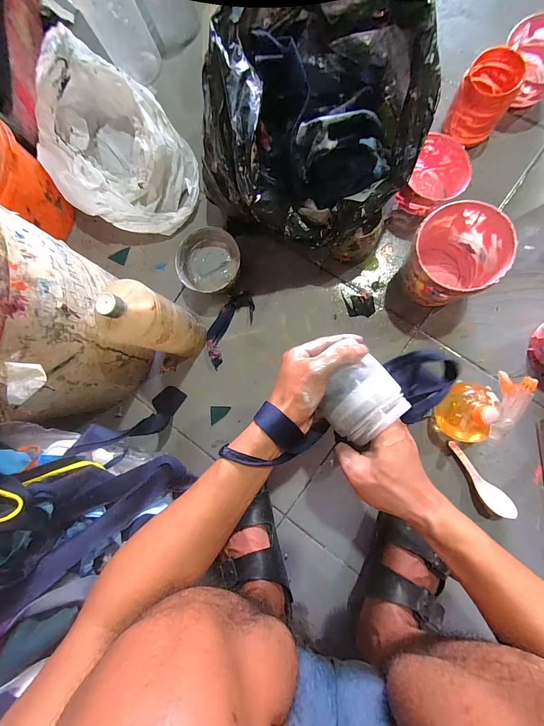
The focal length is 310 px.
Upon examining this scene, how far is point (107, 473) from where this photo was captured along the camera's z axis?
1.201 ft

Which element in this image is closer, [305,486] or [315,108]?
[315,108]

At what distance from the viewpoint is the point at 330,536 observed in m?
0.540

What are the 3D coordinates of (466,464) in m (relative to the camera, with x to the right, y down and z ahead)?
(0.314, 0.164, 0.505)

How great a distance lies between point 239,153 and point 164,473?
403mm

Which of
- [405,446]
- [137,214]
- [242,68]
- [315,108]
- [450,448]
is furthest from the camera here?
[137,214]

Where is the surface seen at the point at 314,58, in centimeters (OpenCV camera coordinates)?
(5.8, -41.1, 42.1)

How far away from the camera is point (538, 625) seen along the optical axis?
0.246 meters

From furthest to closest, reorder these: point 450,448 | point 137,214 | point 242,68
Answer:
point 137,214 > point 450,448 > point 242,68

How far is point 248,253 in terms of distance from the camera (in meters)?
0.562

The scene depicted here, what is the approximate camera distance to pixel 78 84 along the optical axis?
567 mm

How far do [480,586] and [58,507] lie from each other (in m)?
0.404

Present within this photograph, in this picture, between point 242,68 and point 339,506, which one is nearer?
point 242,68

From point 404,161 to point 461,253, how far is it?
0.173 meters

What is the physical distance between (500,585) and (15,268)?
1.723 feet

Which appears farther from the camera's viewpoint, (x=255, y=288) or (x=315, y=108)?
(x=255, y=288)

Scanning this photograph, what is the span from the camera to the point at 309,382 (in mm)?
311

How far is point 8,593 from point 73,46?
0.785 metres

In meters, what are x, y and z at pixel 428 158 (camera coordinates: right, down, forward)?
(0.264, -0.345, 0.527)

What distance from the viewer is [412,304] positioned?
1.761 ft

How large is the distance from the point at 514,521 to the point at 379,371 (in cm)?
39.8

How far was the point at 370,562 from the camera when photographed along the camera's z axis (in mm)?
512

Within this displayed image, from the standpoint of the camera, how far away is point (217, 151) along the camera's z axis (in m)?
0.430
